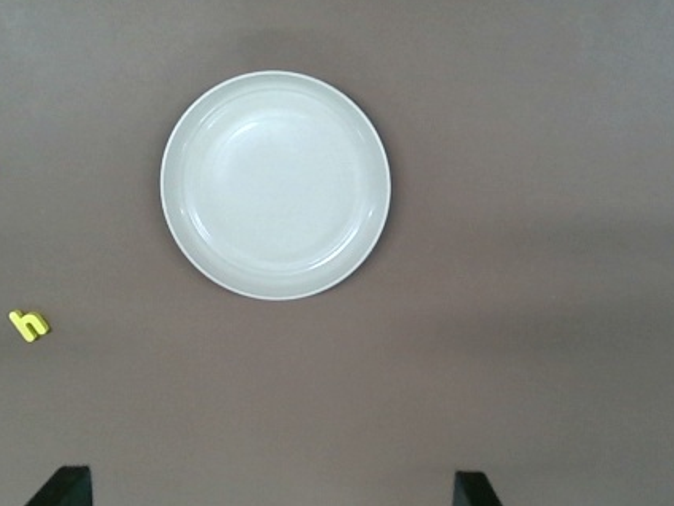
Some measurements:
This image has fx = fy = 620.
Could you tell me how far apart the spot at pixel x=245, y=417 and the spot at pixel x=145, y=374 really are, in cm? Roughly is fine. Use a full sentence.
The vector from the spot at pixel x=245, y=417 to the spot at pixel x=145, y=374 has a length of 11 centimetres.
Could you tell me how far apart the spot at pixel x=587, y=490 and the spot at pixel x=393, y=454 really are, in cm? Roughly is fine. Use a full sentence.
The vector from the spot at pixel x=587, y=490 to the spot at pixel x=393, y=454 has a length of 20 centimetres.
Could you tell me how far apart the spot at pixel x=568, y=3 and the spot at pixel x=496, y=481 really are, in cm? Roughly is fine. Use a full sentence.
The vector from the spot at pixel x=568, y=3 to the spot at pixel x=496, y=481 has a length of 45 centimetres.
